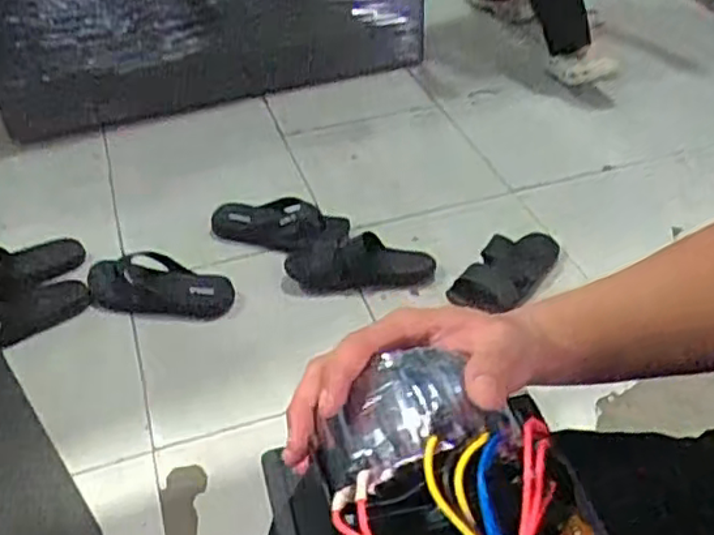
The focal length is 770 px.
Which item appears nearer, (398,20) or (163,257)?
(163,257)

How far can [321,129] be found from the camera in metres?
1.802

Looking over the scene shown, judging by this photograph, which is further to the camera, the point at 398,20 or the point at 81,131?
the point at 398,20

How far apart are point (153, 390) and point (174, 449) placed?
138 mm

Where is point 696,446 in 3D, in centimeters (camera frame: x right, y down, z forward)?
(25.0, 13.2, 56.3)

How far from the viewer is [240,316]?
1.342 metres

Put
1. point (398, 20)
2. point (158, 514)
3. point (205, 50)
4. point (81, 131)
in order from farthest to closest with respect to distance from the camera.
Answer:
1. point (205, 50)
2. point (398, 20)
3. point (81, 131)
4. point (158, 514)

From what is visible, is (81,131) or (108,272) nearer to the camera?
(108,272)

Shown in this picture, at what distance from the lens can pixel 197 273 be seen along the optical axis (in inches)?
56.33

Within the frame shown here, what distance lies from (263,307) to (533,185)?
0.630 metres

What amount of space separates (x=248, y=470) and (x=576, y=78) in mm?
1253

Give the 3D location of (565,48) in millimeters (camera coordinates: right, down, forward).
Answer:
(514, -538, 1885)

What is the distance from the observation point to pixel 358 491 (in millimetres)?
367

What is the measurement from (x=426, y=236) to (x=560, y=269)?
0.260m

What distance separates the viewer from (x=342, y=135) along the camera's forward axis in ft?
5.734

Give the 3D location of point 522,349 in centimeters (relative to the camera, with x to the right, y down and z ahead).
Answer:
(8.8, 4.3, 40.5)

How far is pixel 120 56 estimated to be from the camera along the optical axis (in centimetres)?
174.1

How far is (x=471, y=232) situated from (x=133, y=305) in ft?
2.113

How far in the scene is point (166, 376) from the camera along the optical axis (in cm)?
126.8

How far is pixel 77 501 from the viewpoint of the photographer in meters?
0.918

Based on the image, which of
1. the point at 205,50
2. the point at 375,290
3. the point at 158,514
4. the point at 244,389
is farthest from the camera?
the point at 205,50

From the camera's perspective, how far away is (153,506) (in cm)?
106.0

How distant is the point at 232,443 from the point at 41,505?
315mm
